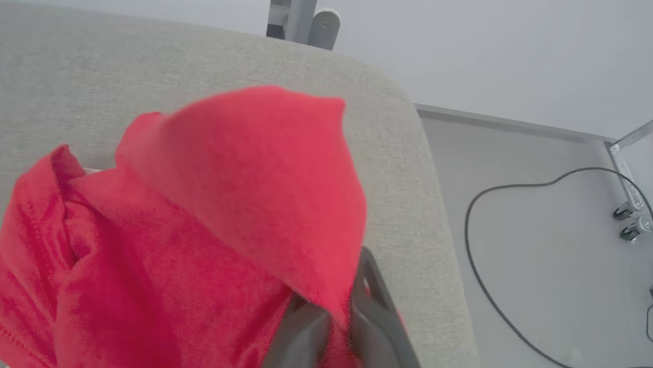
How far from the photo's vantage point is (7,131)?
227 mm

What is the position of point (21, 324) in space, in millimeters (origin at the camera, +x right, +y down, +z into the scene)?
(-126, 58, 134)

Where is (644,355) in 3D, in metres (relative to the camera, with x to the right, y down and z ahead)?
(0.838, 0.450, 0.817)

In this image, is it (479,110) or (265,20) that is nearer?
(265,20)

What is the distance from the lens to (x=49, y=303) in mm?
135

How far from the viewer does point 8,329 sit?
133 millimetres

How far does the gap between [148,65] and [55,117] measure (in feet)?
0.278

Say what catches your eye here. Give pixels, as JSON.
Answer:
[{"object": "garment", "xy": [184, 254]}]

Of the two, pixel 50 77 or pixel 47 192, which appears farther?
pixel 50 77

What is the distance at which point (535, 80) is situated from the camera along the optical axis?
828mm

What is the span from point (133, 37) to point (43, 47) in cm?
6.8

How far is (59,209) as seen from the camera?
149mm

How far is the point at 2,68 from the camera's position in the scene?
0.823 feet

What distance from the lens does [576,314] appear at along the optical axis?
2.514 ft

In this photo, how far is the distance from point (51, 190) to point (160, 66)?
182 mm

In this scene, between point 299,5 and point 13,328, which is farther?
point 299,5

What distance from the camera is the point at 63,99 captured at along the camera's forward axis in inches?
9.91

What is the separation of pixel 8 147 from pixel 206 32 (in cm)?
19.3
